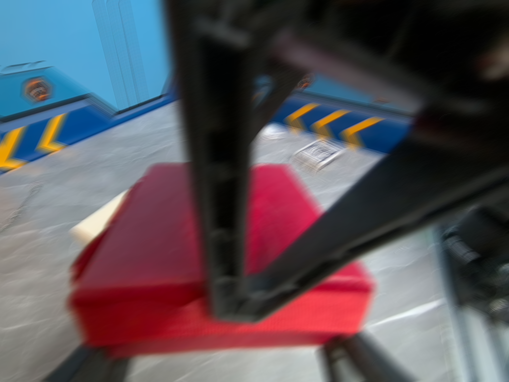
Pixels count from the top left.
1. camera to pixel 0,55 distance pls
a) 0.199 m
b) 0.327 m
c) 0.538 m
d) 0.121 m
b) 0.327 m
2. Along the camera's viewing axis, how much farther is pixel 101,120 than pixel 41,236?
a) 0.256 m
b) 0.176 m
a) 0.256 m
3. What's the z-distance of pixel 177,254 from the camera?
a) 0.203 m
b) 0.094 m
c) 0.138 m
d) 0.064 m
d) 0.064 m
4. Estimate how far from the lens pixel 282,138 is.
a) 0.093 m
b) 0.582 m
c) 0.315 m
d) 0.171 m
b) 0.582 m
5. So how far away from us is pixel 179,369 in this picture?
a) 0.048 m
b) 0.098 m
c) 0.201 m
c) 0.201 m
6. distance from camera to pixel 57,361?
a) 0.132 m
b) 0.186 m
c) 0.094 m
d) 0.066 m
b) 0.186 m
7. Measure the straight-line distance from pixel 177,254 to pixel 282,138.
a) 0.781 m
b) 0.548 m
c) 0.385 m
b) 0.548 m
